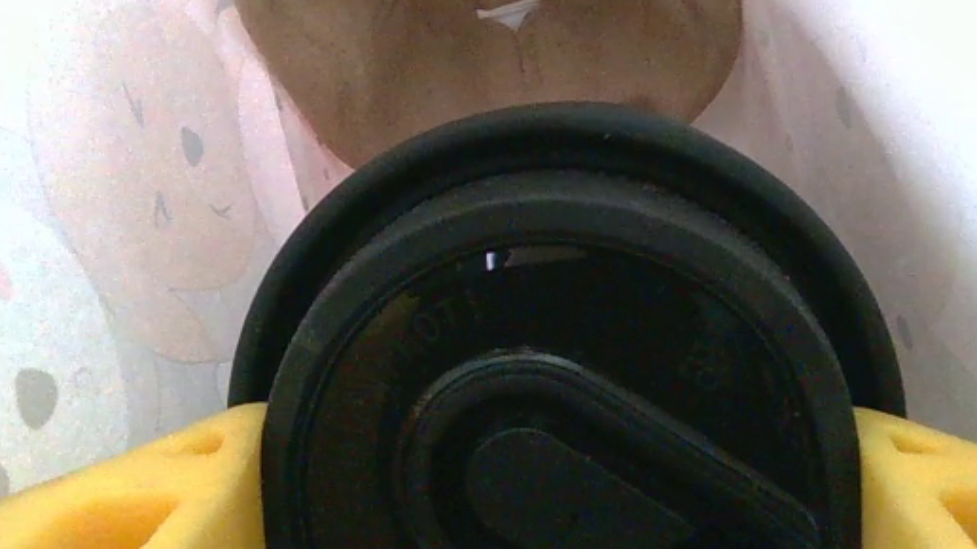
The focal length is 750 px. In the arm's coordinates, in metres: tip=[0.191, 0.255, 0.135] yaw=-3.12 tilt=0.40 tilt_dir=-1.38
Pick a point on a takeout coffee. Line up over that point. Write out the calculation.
Takeout coffee: pixel (563, 371)
Going straight down, the gripper lands at: (558, 452)
Offset right in the picture ≈ 0.001 m
Offset up in the picture ≈ 0.014 m
Picture right, in the arm's axes = (cos(yaw), sin(yaw)) = (cos(-3.12), sin(-3.12)) = (-1.000, -0.022)
Picture up, in the arm's axes = (-sin(yaw), cos(yaw)) = (0.022, -1.000)
Move = offset right * picture right + offset up * picture up = 0.001 * (-1.000, -0.022) + 0.014 * (0.022, -1.000) = (-0.001, -0.014) m
New position = tip + move = (0.191, 0.255) + (-0.001, -0.014) = (0.190, 0.241) m
Length of the move = sqrt((-0.001)^2 + (-0.014)^2) = 0.014 m
Already lined up (within 0.02 m)? 0.014 < 0.02, so yes
